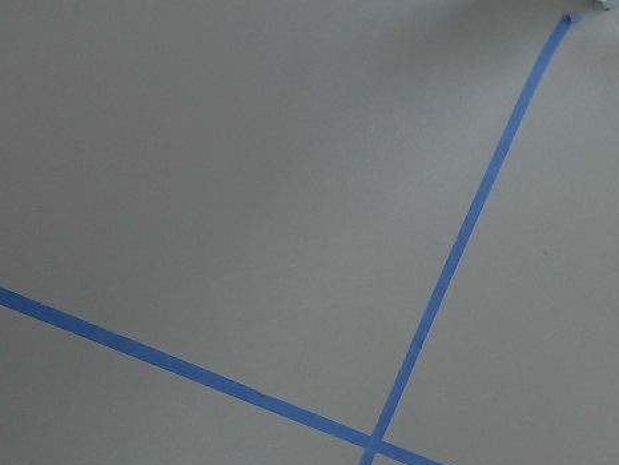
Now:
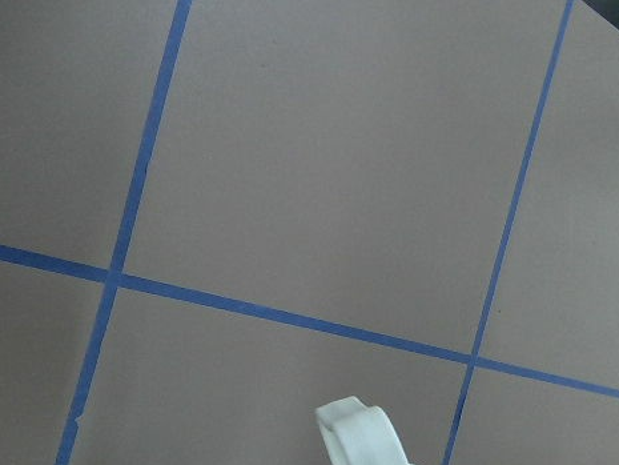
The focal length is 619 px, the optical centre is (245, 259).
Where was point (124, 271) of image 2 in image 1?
[385, 439]
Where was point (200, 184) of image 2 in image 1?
[467, 364]
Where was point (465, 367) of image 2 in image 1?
out of view
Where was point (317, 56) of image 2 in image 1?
[601, 248]
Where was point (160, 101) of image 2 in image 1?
[445, 283]
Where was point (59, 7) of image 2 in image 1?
[374, 194]
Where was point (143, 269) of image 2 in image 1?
[401, 440]
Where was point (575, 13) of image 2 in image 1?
out of view
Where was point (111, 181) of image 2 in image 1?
[388, 354]
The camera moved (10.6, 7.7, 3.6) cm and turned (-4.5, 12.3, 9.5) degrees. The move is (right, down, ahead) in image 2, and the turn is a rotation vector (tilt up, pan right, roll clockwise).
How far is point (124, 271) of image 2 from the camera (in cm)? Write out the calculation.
In image 1: (385, 439)
Lens distortion: small
With the camera's turn undone = (385, 439) rotated by (4.5, -12.3, -9.5) degrees = (271, 370)
Disparity in x = 271 - 124 = 147 px
Pixels from centre = 271 - 245 = 26 px
Depth = (focal length * move right - pixels from centre * move ahead) / disparity = (619 * 10.6 - 26 * 3.6) / 147 = (6561.4 - 93.6) / 147 = 6467.8 / 147 = 44.0 cm
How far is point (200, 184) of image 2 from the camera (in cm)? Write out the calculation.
In image 1: (467, 364)
Lens distortion: small
With the camera's turn undone = (467, 364) rotated by (4.5, -12.3, -9.5) degrees = (334, 285)
Disparity in x = 334 - 200 = 134 px
Pixels from centre = 334 - 245 = 89 px
Depth = (focal length * move right - pixels from centre * move ahead) / disparity = (619 * 10.6 - 89 * 3.6) / 134 = (6561.4 - 320.4) / 134 = 6241 / 134 = 46.6 cm
